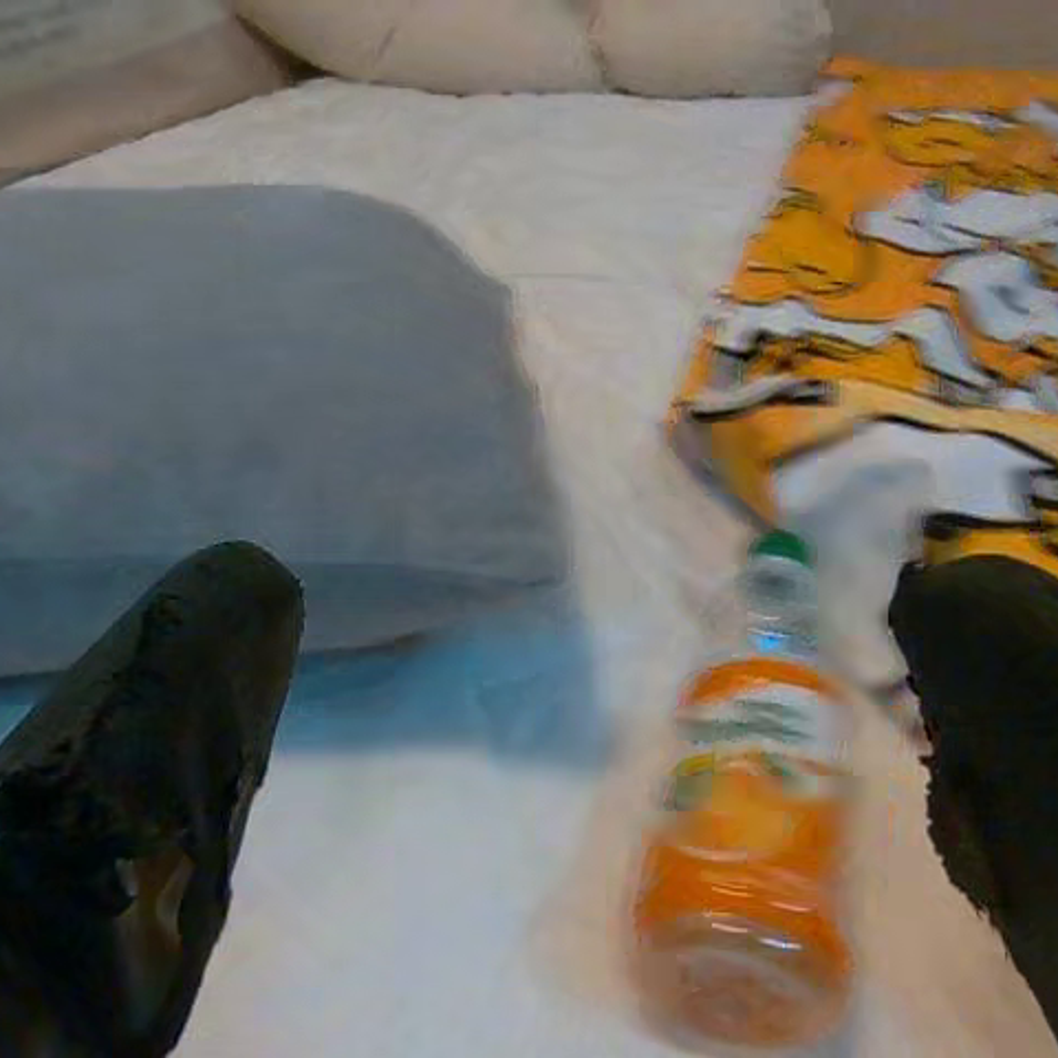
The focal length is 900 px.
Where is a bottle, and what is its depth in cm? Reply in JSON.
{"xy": [757, 849], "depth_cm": 23.6}
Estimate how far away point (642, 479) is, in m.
0.445
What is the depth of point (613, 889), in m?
0.283
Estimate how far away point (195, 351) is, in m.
0.289
